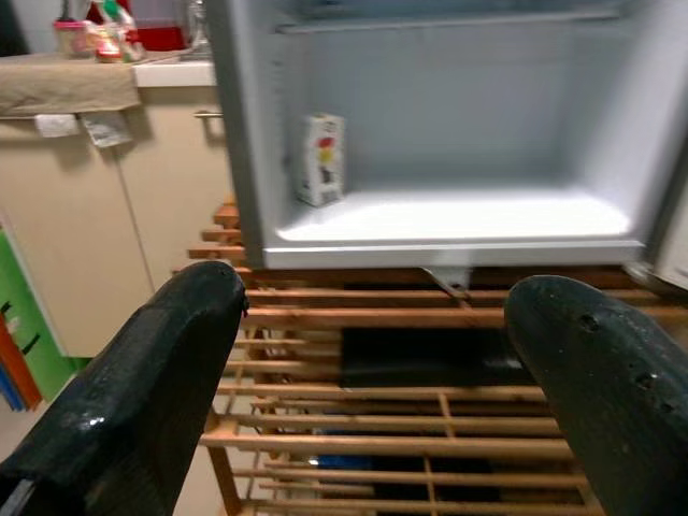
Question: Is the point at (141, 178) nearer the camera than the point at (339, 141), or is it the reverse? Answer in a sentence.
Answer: The point at (339, 141) is closer.

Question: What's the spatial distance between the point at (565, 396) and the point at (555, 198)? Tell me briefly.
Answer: About 46.6 cm, straight-line.

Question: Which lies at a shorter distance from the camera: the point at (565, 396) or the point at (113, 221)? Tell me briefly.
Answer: The point at (565, 396).

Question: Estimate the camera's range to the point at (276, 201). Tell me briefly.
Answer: Somewhere near 43.1 cm.

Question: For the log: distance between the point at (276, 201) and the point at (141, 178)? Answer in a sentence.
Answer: The distance is about 56.2 cm.

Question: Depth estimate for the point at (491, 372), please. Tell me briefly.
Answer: 52.7 cm from the camera.

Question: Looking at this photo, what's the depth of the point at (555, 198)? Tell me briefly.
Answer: Approximately 49.3 cm.

